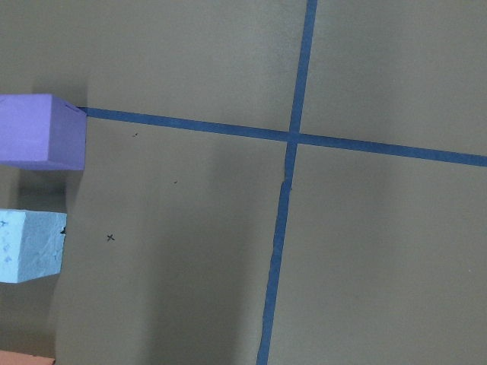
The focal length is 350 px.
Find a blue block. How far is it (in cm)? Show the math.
Location: (31, 236)
Edge pixels: (33, 211), (33, 278)
Apparent size = 278 - 211 = 67 px
True size: about 6.0 cm
Distance = focal length * true size / apparent size = 350 * 6.0 / 67 = 31.3 cm
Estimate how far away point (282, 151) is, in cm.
34.6
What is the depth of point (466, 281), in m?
0.322
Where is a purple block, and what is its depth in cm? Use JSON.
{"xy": [42, 128], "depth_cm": 30.3}
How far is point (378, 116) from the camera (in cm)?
34.3
